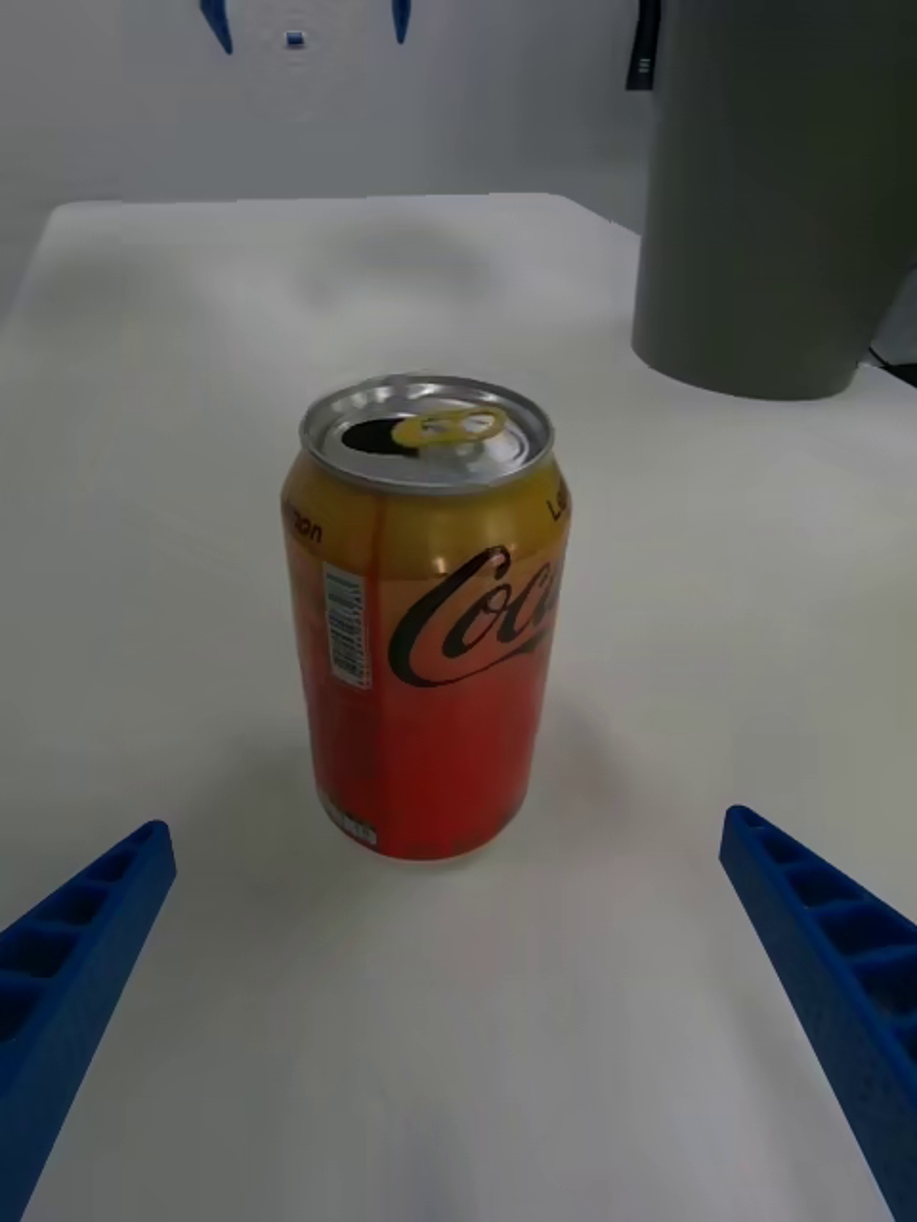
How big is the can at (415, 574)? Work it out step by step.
Physical size ≈ 13.0 cm
Endpoints: (376, 850), (444, 376)
Apparent size = √((444 - 376)² + (850 - 376)²) = 479 px
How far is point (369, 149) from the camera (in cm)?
161.2
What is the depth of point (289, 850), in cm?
21.5
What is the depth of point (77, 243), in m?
0.677
